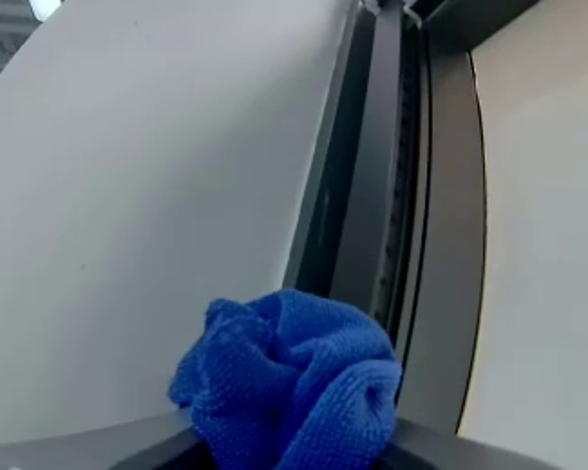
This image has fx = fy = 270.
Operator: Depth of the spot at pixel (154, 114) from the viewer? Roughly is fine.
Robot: 7 inches.
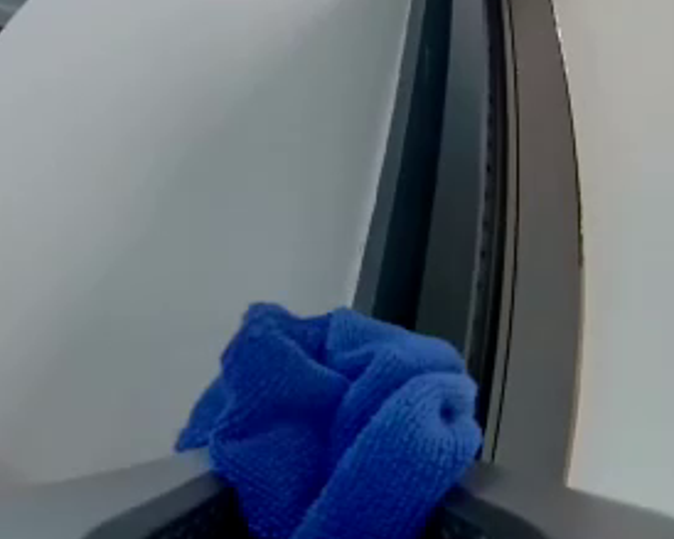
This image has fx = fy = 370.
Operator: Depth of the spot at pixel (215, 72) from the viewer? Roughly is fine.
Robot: 9 inches.
